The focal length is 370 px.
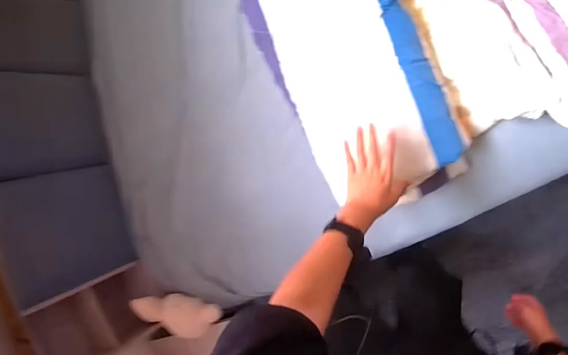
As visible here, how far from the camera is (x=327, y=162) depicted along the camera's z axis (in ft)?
2.312

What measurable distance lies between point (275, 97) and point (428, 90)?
36.7cm

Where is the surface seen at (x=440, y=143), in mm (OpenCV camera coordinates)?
(296, -64, 649)

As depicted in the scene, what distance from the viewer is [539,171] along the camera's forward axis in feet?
2.267

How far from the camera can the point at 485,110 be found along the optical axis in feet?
2.260

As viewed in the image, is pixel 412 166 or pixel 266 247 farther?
pixel 266 247

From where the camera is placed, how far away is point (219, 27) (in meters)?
0.878

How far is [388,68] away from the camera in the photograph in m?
0.655

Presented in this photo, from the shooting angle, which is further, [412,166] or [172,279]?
[172,279]

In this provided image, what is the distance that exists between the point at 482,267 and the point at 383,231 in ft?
1.972

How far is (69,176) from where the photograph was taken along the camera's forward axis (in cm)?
103.3

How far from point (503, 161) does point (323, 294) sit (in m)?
0.539

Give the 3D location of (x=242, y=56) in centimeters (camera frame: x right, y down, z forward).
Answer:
(-11.2, -29.0, 86.8)

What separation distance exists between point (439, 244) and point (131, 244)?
98.4cm

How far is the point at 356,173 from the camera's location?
0.615 meters

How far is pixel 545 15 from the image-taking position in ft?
1.888

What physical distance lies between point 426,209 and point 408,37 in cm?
37.9

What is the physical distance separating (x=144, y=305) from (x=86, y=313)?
17.8 cm

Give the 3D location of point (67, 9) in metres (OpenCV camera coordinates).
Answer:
(-0.809, -0.527, 1.024)

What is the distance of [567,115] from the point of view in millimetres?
578
